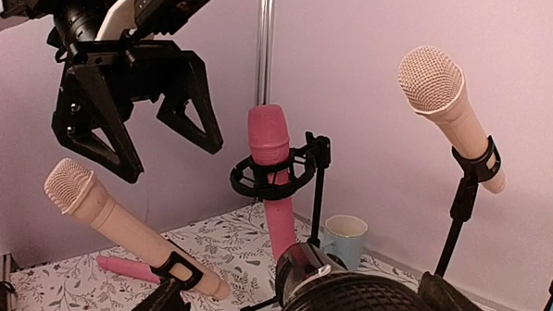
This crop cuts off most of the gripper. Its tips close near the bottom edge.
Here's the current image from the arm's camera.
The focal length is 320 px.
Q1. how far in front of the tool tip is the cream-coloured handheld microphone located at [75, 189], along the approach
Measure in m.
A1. 0.119 m

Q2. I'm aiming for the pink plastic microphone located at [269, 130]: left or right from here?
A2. Left

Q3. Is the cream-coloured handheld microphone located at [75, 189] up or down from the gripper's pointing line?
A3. Down

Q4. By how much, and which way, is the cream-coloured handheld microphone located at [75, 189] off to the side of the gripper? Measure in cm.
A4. Left 18.9 cm

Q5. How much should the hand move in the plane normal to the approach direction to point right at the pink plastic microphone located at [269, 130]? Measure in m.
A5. Left 0.029 m, down 0.043 m

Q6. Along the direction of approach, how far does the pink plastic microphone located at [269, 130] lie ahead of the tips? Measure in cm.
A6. 23.1 cm

